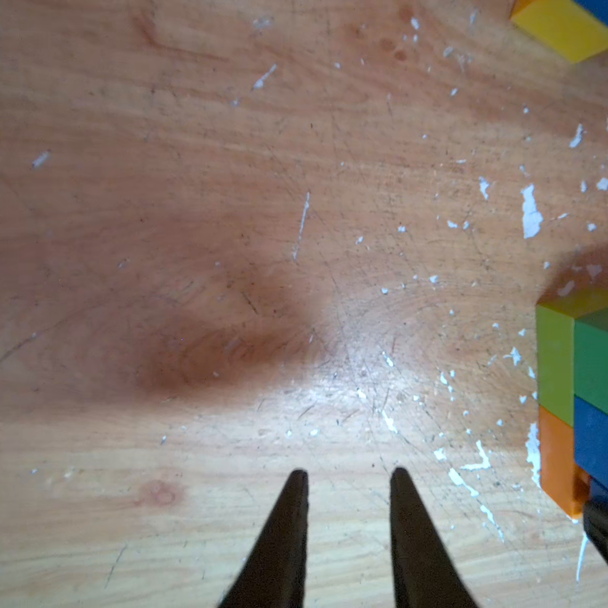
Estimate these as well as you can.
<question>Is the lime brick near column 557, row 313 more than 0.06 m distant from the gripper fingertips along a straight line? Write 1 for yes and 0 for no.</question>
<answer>1</answer>
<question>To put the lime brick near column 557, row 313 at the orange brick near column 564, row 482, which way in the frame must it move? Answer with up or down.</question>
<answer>down</answer>
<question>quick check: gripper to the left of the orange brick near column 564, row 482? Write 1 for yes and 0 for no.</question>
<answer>1</answer>
